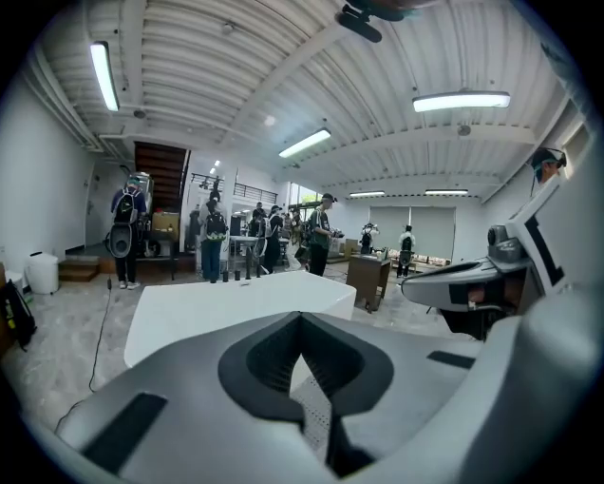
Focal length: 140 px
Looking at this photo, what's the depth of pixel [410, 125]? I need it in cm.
About 160 cm
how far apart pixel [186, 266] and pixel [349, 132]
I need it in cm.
About 410 cm
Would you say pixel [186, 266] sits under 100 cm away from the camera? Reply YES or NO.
NO
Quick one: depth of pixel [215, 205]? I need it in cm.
About 208 cm
